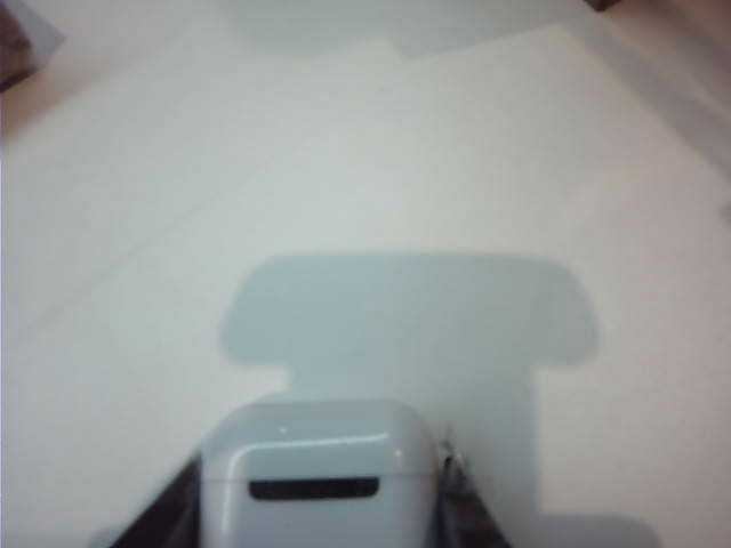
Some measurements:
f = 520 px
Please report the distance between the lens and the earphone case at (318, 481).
8.3 cm

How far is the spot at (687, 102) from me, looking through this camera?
13.5 cm

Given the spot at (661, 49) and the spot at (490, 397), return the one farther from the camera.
the spot at (661, 49)

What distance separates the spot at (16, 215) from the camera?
12.9 cm

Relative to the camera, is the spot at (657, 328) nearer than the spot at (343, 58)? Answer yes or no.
yes

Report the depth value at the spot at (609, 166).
13.0 cm

